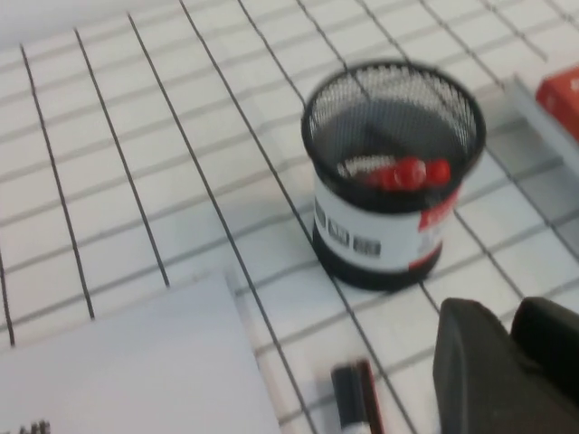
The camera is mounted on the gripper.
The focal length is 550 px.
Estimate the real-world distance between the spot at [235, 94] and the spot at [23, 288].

0.212 m

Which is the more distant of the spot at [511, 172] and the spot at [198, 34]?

the spot at [198, 34]

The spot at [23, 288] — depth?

0.349 m

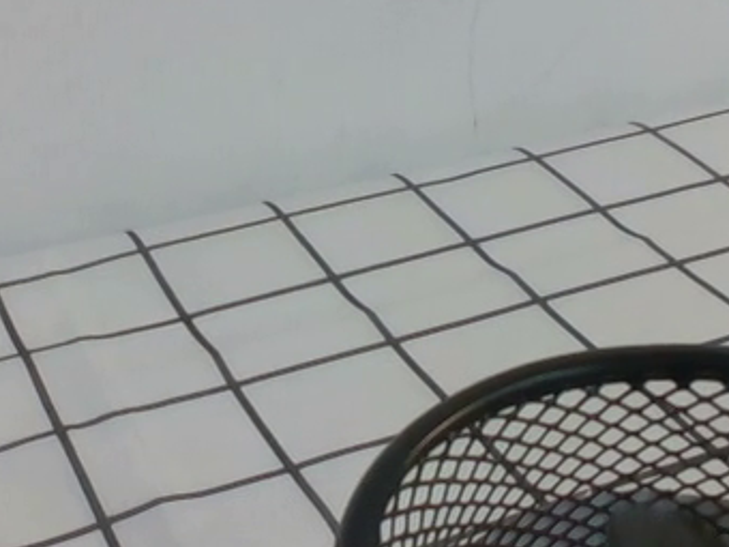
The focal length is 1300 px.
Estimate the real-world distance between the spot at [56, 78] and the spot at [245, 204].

0.081 m

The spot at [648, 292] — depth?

0.389 m

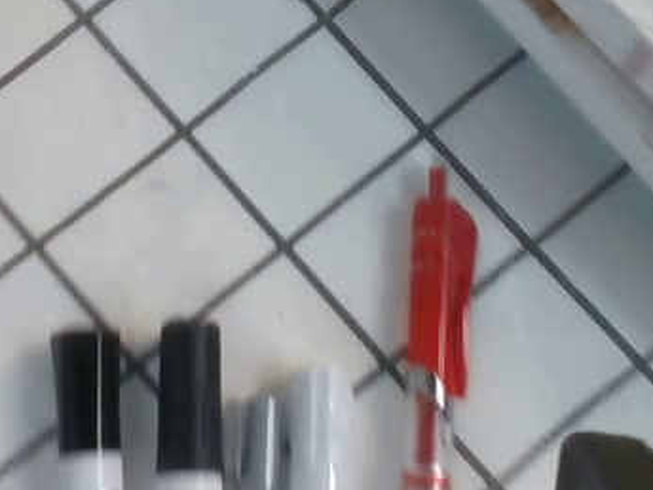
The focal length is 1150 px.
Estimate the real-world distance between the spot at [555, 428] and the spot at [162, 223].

0.108 m

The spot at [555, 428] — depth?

0.283 m

